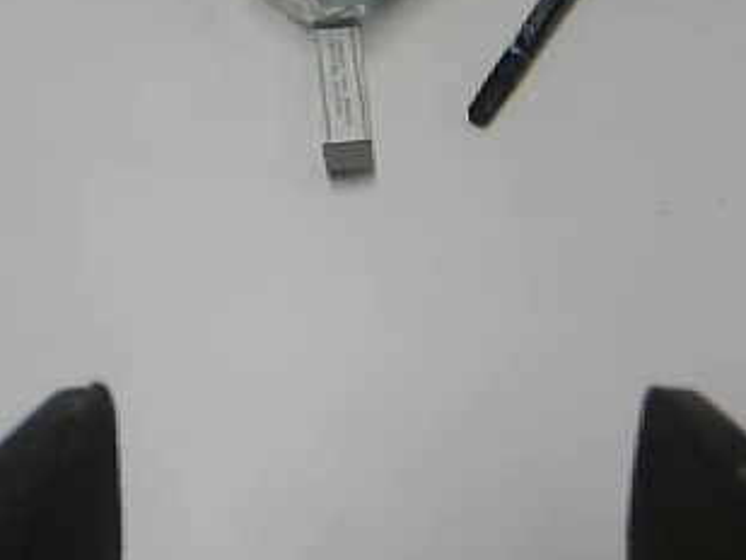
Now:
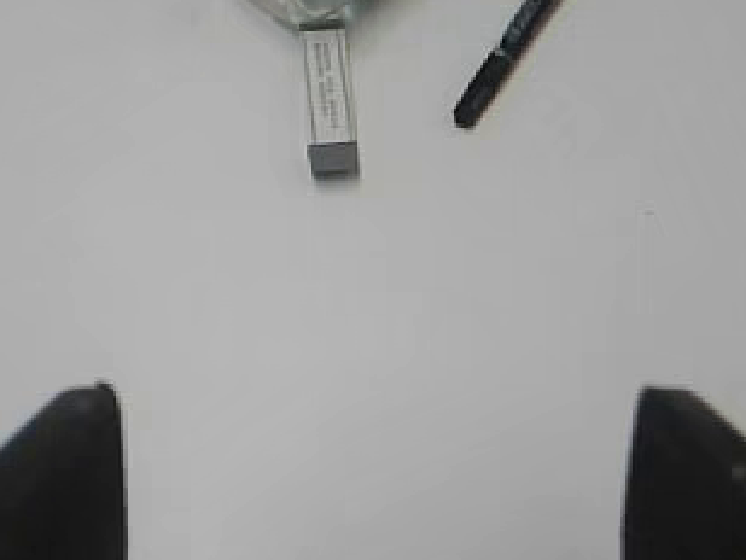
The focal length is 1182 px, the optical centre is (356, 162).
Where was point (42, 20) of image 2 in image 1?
[54, 18]
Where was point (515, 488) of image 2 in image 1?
[529, 488]
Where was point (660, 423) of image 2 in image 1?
on the gripper
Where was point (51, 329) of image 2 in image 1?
[64, 327]
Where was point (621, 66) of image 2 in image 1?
[636, 64]
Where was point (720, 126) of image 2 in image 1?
[736, 124]
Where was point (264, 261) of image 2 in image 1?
[277, 260]
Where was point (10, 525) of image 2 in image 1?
on the gripper
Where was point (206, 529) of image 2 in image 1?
[219, 529]
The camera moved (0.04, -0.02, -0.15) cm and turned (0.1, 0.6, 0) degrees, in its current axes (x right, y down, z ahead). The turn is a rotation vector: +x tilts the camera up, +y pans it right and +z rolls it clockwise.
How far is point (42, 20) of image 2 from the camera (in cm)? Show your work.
Match in image 1: (54, 18)
Lens distortion: small
Corrected for the turn = (54, 18) rotated by (-0.1, -0.6, 0) degrees = (41, 20)
Disparity in x = 41 − 42 = -1 px, too small to triangulate
Depth by eye ≈ 40.7 cm
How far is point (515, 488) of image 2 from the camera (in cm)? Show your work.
Match in image 1: (529, 488)
Lens distortion: small
Corrected for the turn = (529, 488) rotated by (-0.1, -0.6, 0) degrees = (516, 490)
Disparity in y = 490 − 488 = 2 px, too small to triangulate
Depth by eye ≈ 31.9 cm
